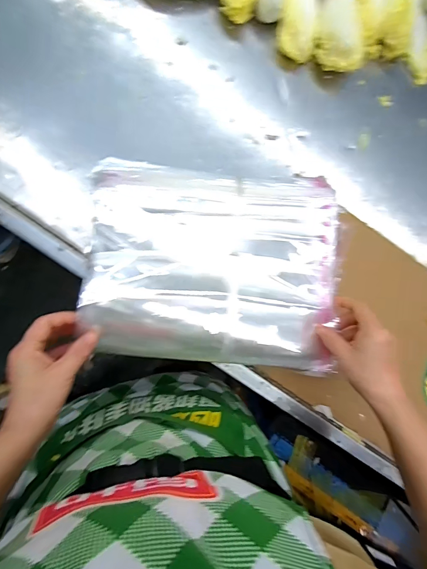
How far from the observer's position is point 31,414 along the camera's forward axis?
1.015 feet

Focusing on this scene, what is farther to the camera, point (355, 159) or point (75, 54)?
point (355, 159)

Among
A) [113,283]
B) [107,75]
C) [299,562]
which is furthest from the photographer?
[107,75]

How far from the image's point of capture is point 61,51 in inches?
17.42

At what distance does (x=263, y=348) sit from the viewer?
0.412m

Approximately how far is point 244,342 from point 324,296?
0.122 meters

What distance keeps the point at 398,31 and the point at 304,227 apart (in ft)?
1.073

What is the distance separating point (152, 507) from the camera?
0.690 ft

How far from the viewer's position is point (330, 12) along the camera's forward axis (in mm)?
463

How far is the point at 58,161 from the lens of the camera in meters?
0.446

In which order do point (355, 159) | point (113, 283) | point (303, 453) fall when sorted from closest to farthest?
point (113, 283) < point (355, 159) < point (303, 453)

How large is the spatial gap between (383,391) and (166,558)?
0.265 m

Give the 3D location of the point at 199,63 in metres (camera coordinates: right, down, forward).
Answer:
(-0.020, -0.315, 0.476)

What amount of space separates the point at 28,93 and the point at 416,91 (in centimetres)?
56.3

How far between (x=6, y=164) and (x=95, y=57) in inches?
7.35

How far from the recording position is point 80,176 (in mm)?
451

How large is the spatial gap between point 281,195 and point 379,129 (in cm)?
22.9

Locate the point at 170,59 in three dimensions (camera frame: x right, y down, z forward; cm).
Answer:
(-6.0, -31.7, 47.1)

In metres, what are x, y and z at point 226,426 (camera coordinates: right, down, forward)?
(0.017, 0.188, 0.442)

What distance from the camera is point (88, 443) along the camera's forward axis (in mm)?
373

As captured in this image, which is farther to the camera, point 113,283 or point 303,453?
point 303,453

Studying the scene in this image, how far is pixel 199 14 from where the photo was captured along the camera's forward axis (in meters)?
0.470

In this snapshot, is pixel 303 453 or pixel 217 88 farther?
pixel 303 453
